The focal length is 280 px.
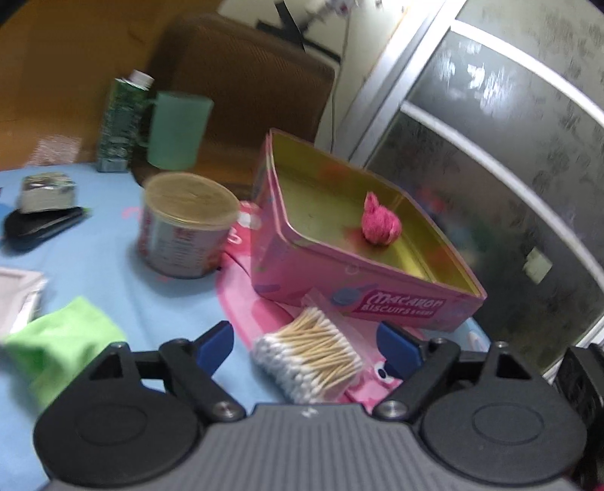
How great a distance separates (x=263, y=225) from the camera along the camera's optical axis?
0.824 feet

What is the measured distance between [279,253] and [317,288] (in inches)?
1.80

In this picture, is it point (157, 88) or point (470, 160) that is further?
point (470, 160)

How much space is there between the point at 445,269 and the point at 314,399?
33.8 cm

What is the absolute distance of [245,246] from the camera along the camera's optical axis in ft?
0.896

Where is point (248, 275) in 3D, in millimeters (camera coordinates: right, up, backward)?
(-54, -15, -243)

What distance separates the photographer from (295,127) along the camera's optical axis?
498 mm

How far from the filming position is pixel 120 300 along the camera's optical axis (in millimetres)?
161

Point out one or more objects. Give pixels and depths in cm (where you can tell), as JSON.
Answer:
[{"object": "green cloth", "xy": [63, 339]}, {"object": "tabletop", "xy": [113, 272], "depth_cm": 17.4}, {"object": "pink Macaron biscuit tin", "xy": [362, 298], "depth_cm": 25.0}, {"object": "pink yarn ball", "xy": [379, 221], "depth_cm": 41.2}]

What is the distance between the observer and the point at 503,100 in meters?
0.415

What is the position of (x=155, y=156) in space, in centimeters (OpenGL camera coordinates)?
(-20.2, 13.4, -31.1)

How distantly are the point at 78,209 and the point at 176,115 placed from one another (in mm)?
177

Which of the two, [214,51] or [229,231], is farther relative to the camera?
[214,51]

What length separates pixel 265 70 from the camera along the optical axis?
0.373 m

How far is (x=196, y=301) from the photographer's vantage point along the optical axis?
19.3 cm

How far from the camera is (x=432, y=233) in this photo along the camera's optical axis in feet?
1.470

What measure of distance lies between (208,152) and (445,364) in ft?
1.425

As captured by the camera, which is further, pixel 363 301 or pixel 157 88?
pixel 157 88
